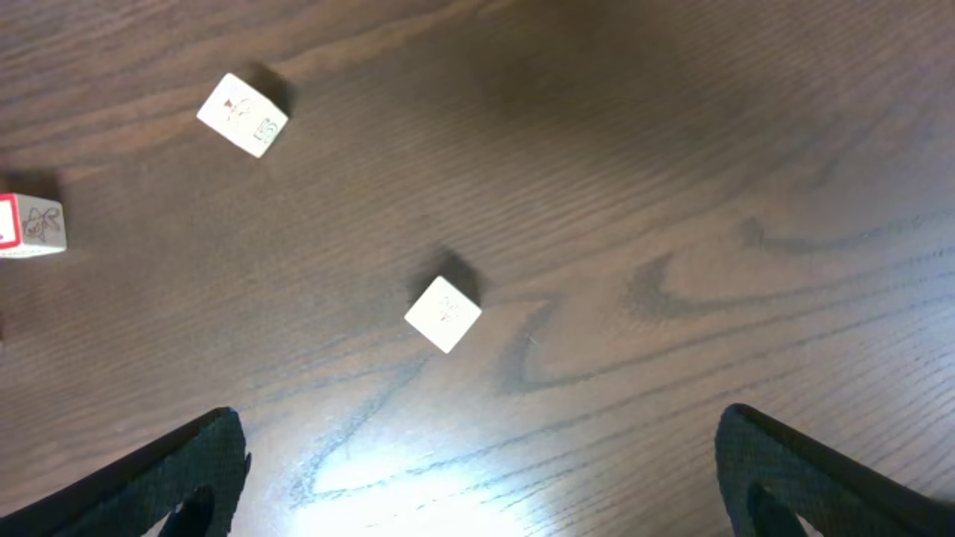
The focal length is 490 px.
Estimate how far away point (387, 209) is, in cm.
29.2
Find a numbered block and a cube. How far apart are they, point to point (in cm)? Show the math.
Numbered block: at (442, 315), depth ≈ 25.9 cm
Cube: at (32, 215), depth ≈ 26.8 cm
Gap in the image plane ≈ 23.6 cm
Depth gap = 26.8 - 25.9 = 0.9 cm
Distance = sqrt(gap in the image plane^2 + depth gap^2) = sqrt(23.6^2 + 0.9^2) = 23.6 cm
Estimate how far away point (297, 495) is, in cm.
28.3
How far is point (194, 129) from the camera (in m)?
0.292
